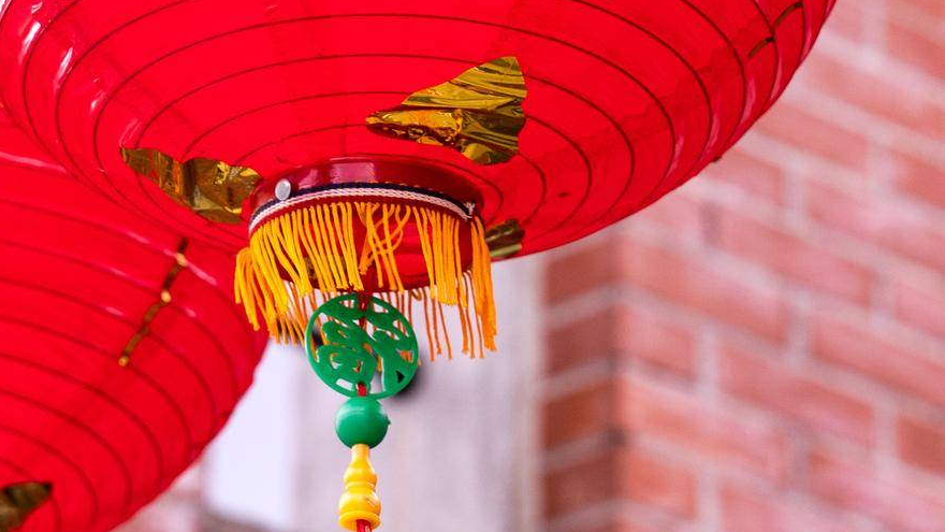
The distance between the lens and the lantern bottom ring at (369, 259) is 162.5 cm.
